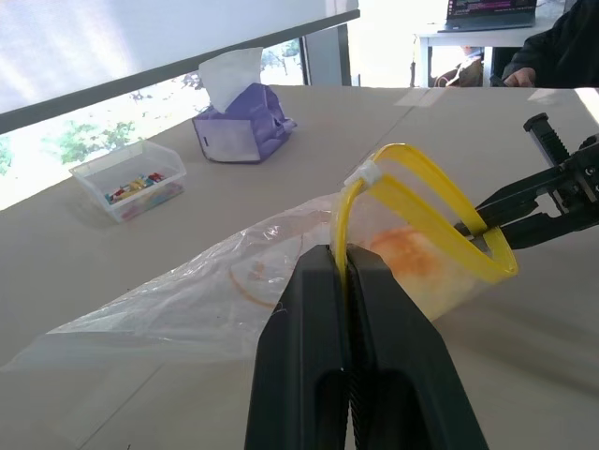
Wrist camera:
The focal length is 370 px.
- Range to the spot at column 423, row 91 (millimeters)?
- I'd estimate 617 millimeters.
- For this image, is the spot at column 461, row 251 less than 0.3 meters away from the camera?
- yes
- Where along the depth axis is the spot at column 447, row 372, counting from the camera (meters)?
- That's 0.060 meters.
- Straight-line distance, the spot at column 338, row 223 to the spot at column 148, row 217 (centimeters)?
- Just about 36.7 centimeters.
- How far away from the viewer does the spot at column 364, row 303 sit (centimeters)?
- Maybe 6.9 centimeters.
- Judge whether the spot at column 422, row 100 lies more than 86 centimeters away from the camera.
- no
